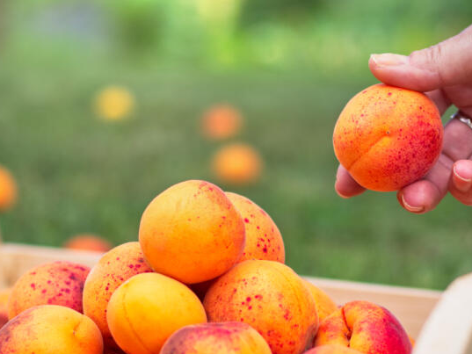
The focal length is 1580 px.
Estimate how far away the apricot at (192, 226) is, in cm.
66.6
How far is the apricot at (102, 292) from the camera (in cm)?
69.4
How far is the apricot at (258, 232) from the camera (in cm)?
72.3
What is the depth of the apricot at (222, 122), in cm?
210.2
